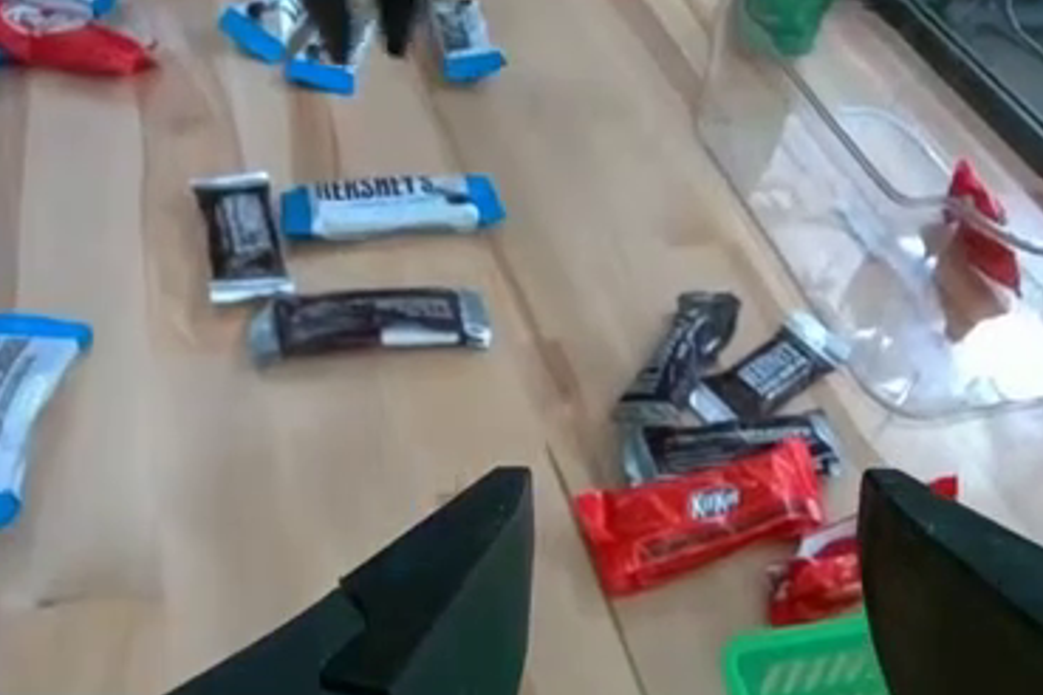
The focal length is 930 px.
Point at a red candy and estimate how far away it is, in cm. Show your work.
Location: (671, 524)
Opposite edges: (691, 477), (713, 562)
Size in the image = √((713 - 691)² + (562 - 477)²) = 88 px
Real size ≈ 3.0 cm
Depth = focal length × real size / size in the image = 930 × 3.0 / 88 = 31.7 cm
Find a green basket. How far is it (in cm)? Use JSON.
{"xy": [801, 670], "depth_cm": 25.7}
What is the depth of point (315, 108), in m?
0.458
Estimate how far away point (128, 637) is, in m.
0.267
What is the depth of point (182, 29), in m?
0.480
